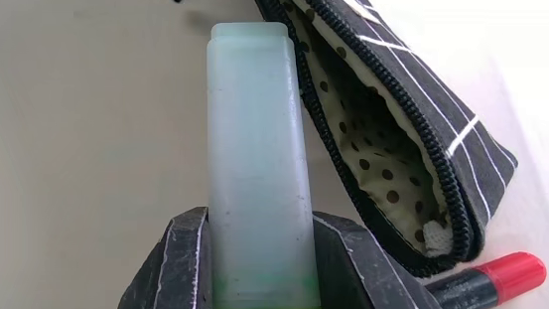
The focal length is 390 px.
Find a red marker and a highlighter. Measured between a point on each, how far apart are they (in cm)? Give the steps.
Red marker: at (490, 283), depth ≈ 17.1 cm
Highlighter: at (252, 180), depth ≈ 9.0 cm
Gap across the image ≈ 11.9 cm
Depth gap = 17.1 − 9.0 = 8.1 cm
Straight-line distance = √(gap across the image² + depth gap²) = √(11.9² + 8.1²) = 14.4 cm
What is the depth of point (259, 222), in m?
0.086
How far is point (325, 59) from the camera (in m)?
0.114
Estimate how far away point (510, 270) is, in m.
0.175
